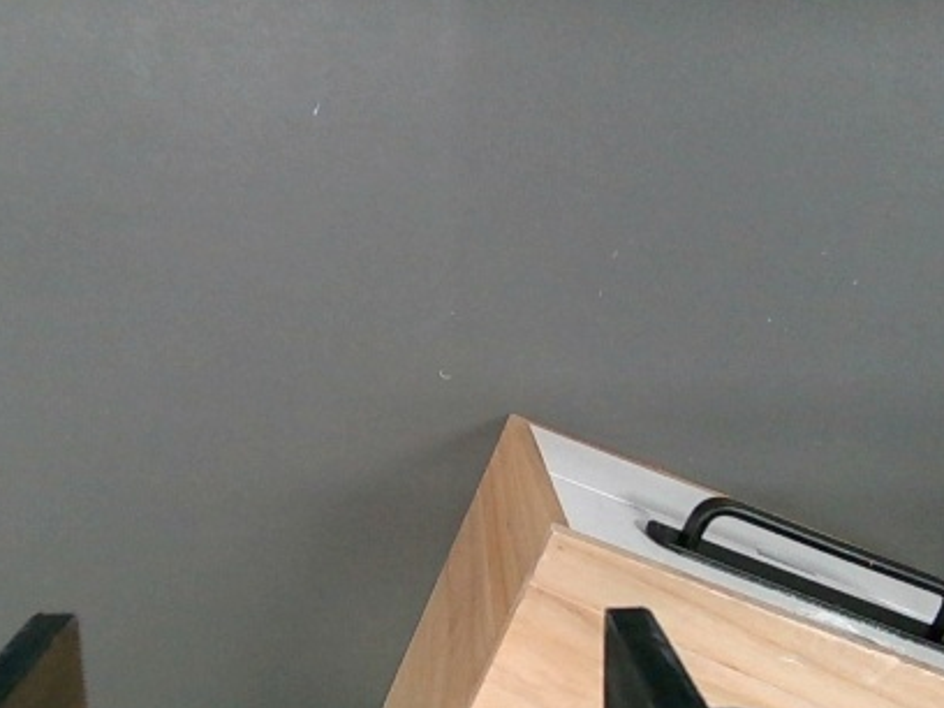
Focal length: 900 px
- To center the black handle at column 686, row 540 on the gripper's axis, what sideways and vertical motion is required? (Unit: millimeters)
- 166 millimeters to the right and 82 millimeters down.
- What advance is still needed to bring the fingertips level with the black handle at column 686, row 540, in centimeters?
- 32.5 centimeters.
